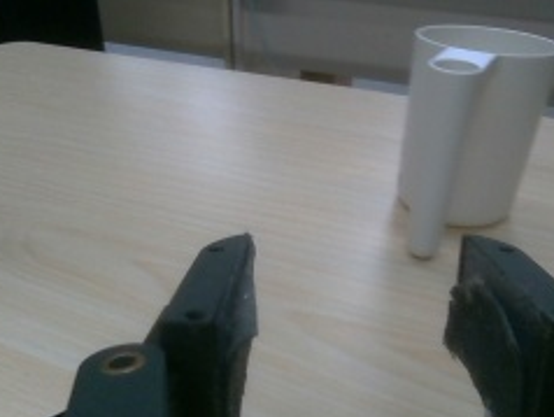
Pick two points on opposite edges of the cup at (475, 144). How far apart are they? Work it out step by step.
Physical size ≈ 6.8 cm
Endpoints: (403, 136), (530, 151)
Size in the image = √((530 - 403)² + (151 - 136)²) = 128 px
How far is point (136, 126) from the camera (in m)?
0.402
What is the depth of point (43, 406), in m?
0.182
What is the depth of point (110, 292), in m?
0.235
